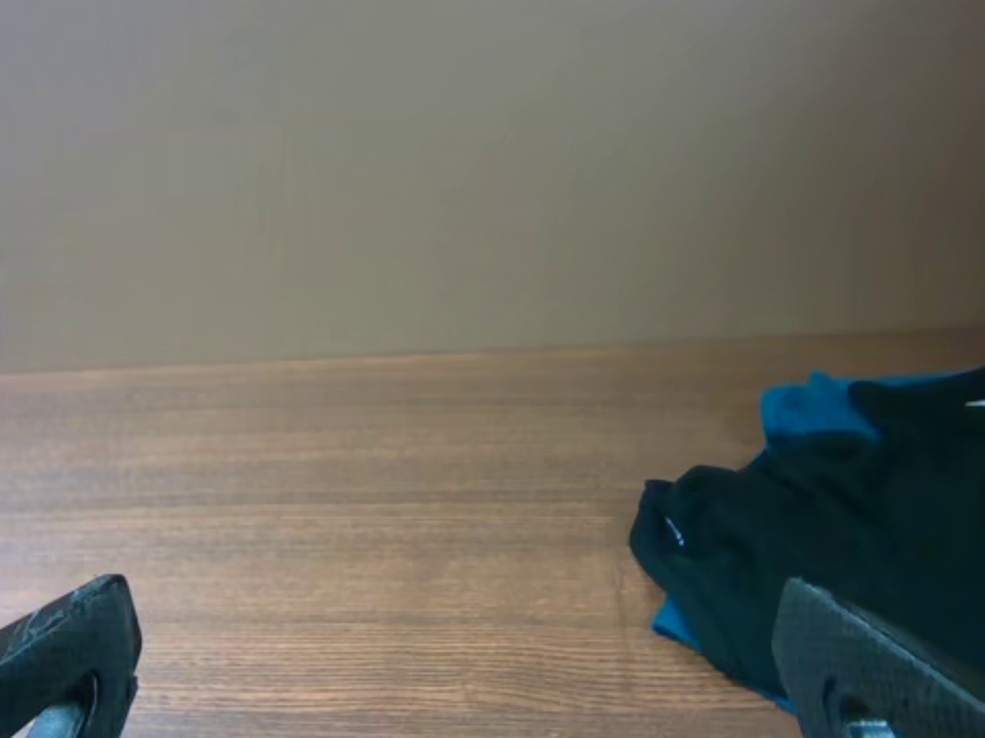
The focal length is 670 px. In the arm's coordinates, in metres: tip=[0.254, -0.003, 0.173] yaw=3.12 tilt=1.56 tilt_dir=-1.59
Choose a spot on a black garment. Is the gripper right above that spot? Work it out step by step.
Black garment: at (959, 521)
Spot straight below the gripper: below the image
Error right in the image ≈ 0.245 m
Error up in the image ≈ 0.208 m
Image right, in the arm's axes = (cos(yaw), sin(yaw)) = (cos(3.12), sin(3.12)) = (-1.000, 0.022)
Image up, in the arm's axes = (-sin(yaw), cos(yaw)) = (-0.022, -1.000)
Move = error right · image right + error up · image up = 0.245 · (-1.000, 0.022) + 0.208 · (-0.022, -1.000) = (-0.250, -0.203) m
Target = tip + move = (0.254, -0.003) + (-0.250, -0.203) = (0.004, -0.206) m
Distance to move = √((-0.250)² + (-0.203)²) = 0.322 m
Lined up (within 0.02 m)? 0.322 ≥ 0.02, so no
